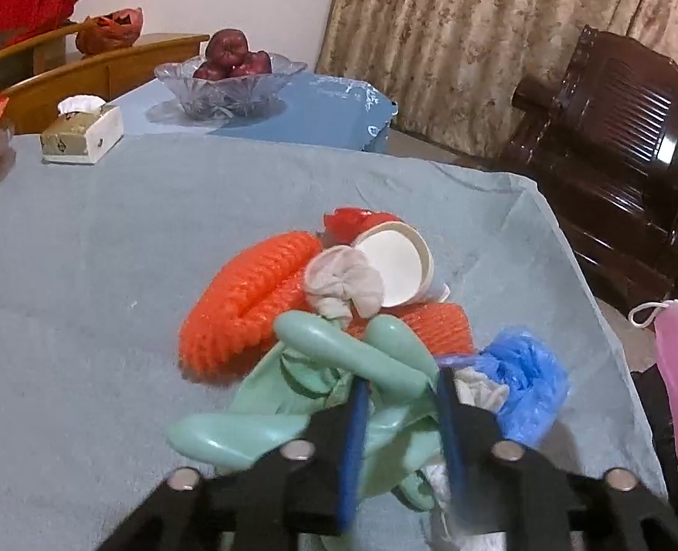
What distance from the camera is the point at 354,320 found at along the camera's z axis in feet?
0.725

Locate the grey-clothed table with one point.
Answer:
[62, 286]

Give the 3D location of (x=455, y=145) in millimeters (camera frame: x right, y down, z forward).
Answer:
(670, -780, 2077)

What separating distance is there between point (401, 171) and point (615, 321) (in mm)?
1114

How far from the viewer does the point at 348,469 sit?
0.072m

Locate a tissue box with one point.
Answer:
(84,132)

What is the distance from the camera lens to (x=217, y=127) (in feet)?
1.794

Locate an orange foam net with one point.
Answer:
[246,304]

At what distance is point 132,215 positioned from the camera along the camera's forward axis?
1.125 feet

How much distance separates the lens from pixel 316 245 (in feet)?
0.788

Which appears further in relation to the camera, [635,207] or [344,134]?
[635,207]

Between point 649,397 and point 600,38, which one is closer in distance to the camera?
point 649,397

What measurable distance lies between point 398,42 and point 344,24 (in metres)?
0.429

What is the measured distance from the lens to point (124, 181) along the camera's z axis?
0.394 m

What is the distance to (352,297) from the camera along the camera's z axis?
0.217m

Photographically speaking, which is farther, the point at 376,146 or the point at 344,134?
the point at 376,146

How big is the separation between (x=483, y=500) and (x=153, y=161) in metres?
0.493

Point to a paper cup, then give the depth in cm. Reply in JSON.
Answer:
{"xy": [394, 267], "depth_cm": 23.0}

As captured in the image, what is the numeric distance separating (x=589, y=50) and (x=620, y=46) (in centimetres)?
17.4

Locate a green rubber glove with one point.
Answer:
(339, 366)

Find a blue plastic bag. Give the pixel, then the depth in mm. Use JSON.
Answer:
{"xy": [529, 378], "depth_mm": 185}

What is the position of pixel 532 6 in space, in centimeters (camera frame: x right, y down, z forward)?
(93.4, -144.7, 141.8)

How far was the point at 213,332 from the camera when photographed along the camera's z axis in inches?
7.69
